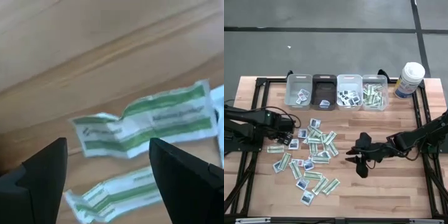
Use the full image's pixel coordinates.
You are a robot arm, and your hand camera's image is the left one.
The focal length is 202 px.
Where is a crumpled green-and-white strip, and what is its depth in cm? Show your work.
Pixel: (146, 125)
Edge pixels: (81, 144), (212, 106)
Size in the image = sqrt((212 - 81)^2 + (144 - 106)^2) = 136 px
Physical size ≈ 8.1 cm
Distance = focal length * physical size / size in the image = 202 * 8.1 / 136 = 12.0 cm
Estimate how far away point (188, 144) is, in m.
0.126
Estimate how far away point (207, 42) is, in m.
0.104
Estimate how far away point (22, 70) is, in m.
0.117
